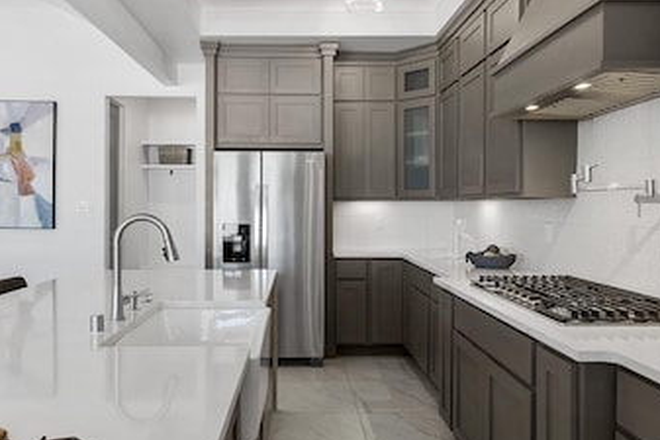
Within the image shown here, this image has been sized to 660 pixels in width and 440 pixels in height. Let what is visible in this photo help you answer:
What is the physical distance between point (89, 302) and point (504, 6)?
8.42 feet

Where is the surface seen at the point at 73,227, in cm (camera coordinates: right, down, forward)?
(-227, 7, 511)

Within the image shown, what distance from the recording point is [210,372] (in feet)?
4.49

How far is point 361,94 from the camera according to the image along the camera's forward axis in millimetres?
5147

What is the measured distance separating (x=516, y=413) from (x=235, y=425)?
4.19ft

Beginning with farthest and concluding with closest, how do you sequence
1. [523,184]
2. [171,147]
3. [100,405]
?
[171,147] → [523,184] → [100,405]

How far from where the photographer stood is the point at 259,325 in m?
1.98

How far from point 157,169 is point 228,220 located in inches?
80.7

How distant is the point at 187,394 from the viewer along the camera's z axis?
1.22 meters

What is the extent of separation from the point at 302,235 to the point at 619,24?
3.20 meters

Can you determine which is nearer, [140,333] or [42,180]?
[140,333]

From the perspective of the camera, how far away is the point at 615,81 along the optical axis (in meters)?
2.18

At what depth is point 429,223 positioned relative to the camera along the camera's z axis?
545 cm

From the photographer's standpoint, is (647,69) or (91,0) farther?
(91,0)

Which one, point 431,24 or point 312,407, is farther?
point 431,24

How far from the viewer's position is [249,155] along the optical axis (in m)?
4.78

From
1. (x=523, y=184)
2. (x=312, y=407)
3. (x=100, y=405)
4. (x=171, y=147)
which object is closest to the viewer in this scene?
(x=100, y=405)

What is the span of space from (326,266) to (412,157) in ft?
3.95

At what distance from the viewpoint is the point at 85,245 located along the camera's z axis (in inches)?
201

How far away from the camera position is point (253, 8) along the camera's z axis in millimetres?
4641

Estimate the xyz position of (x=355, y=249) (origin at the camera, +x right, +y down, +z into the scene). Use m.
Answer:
(0.22, 0.27, 5.43)

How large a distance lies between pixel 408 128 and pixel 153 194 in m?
3.04

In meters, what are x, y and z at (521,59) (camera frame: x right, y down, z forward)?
(0.84, -0.71, 2.62)
